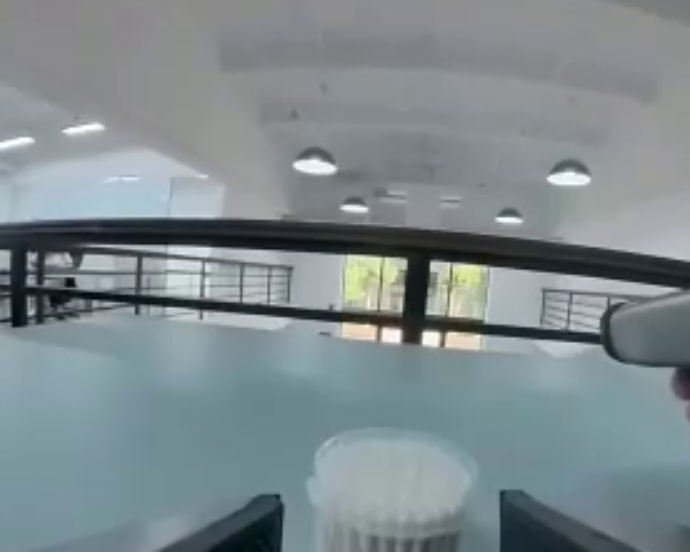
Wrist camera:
Estimate the distance from the camera to pixel <643, 153>. Report lengths in m. Round it.
In this image, the depth of pixel <643, 153> is roughly 4.0 m.
I need the actual distance from pixel <643, 153> to pixel <166, 78>, not the on-screen one. Report lengths in m. Round it.
The estimated distance from pixel <166, 78> to pixel <643, 153> is 5.8 m.
Compute the depth of pixel <53, 463> in camera coordinates. Report lengths in m. Round it.
Pixel <53, 463> lies at roughly 0.2 m from the camera.
i need the depth for pixel <141, 121>
Report lengths in m. Round it.
The camera is separated from pixel <141, 121> by 3.7 m.
distance from camera to pixel <486, 66>? Report lengths in m. Round it.
Seen from the camera, pixel <486, 66> lies at a depth of 4.0 m.
Depth estimate for pixel <166, 78>, please. Report lengths in m. Round it.
The z-distance from the camera to pixel <166, 78> is 3.8 m.
